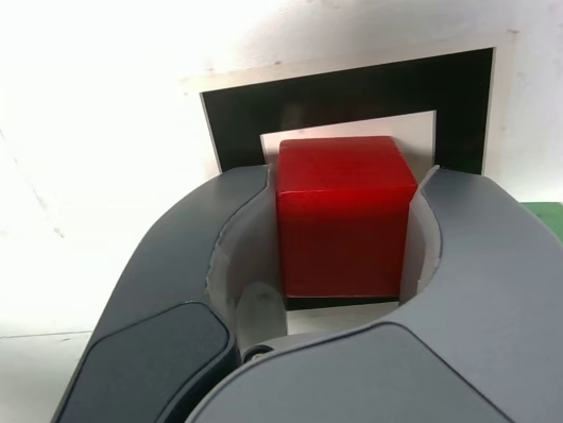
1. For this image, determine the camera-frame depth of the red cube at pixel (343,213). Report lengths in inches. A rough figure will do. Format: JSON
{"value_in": 4}
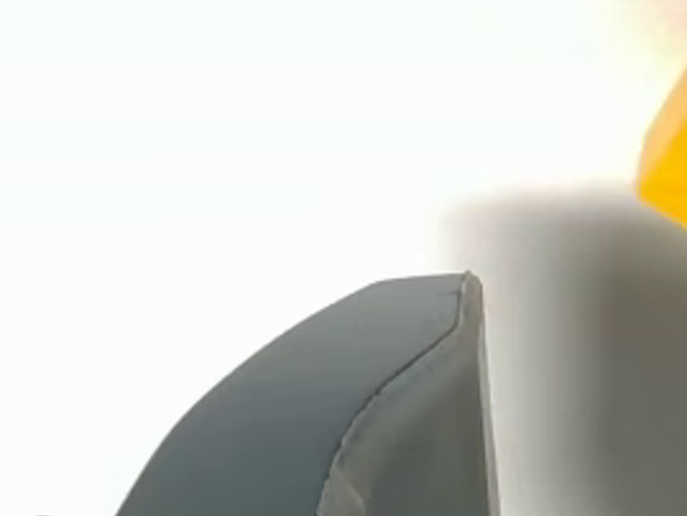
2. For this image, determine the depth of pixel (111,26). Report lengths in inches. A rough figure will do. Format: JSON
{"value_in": 8}
